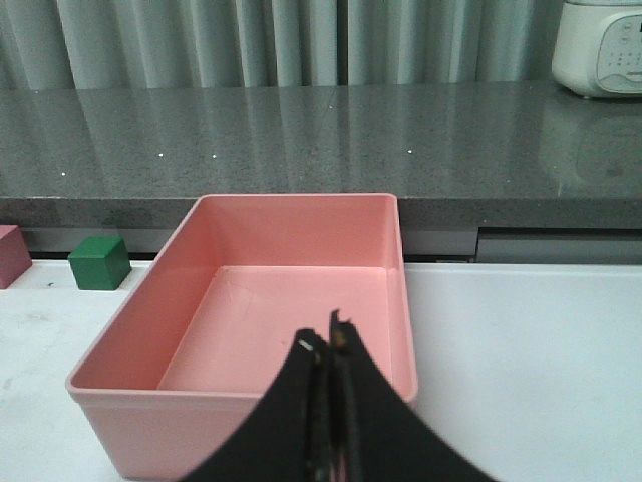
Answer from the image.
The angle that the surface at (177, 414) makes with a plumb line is 4°.
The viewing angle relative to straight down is 59°.
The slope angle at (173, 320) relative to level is 87°.
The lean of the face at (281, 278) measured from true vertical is 90°.
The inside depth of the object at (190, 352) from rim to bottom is 9.9 centimetres.
